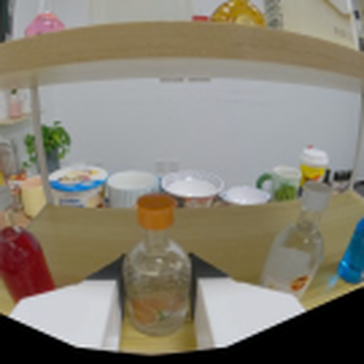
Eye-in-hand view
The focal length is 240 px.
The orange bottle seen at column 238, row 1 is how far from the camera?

6.3in.

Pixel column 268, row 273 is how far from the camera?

5.6in.

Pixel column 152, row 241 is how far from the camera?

4.3in.

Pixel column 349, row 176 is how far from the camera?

24.3in.

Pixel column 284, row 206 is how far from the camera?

11.9in.

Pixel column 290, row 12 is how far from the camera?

2.9in.

